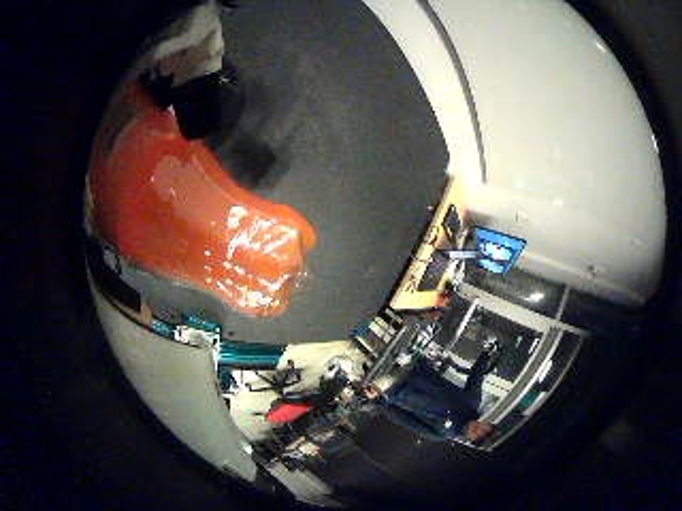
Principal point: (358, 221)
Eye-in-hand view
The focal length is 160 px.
Say the depth of the spot at (482, 92). Answer in centimetres. Answer: 40.1 centimetres
Depth-wise, the spot at (448, 207) or the spot at (312, 213): which comes first? Answer: the spot at (312, 213)
Which is farther out, the spot at (491, 301) or the spot at (331, 71)? Answer: the spot at (491, 301)
Estimate depth: the spot at (282, 318). Answer in centimetres. Answer: 29.4 centimetres
How far does the spot at (384, 205) lie from the point of view of this shot? Answer in centimetres. Answer: 46.4 centimetres
How far is the spot at (482, 92) from the spot at (312, 213)? Answer in centimetres. Answer: 69.7 centimetres
